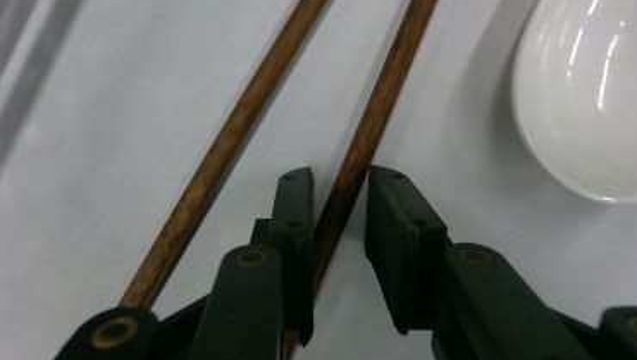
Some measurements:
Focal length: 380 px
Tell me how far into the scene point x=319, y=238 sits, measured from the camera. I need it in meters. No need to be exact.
0.11 m
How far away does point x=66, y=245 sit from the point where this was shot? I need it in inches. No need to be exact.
4 in
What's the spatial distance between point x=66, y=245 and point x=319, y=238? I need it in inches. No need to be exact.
3 in
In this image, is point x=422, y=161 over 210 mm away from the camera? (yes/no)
no
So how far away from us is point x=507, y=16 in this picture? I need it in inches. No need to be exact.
4 in
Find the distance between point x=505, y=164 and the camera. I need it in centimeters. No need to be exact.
11 cm
